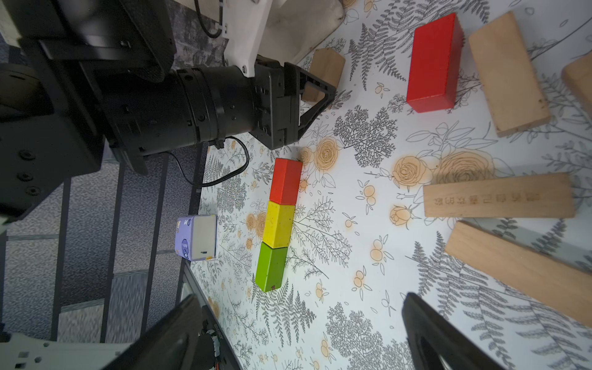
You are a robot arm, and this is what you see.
To center the plain wooden block near [516, 102] on the gripper's axis, what sideways and vertical motion is required? Use a full sentence.

Aiming the tool tip at the plain wooden block near [516, 102] without moving forward requires 14.1 cm right and 7.4 cm up.

Is the green block near [272, 256] at a distance of less than 40 cm from the tips of the gripper fingers?

Yes

pointing at the red block near [438, 36]: required horizontal and vertical move
Use a full sentence.

The gripper is lined up with the red block near [438, 36] once it moves 10.6 cm right and 11.3 cm up.

State the distance between the gripper fingertips and the yellow block near [280, 213]. Use a full sentence.

The gap between the jaw tips and the yellow block near [280, 213] is about 20.0 cm.

How far must the end effector move forward until its tips are level with the red block near [438, 36]? Use a full sentence.

Moving straight along its axis, the tool tip reaches the level of the red block near [438, 36] after 12.9 cm.

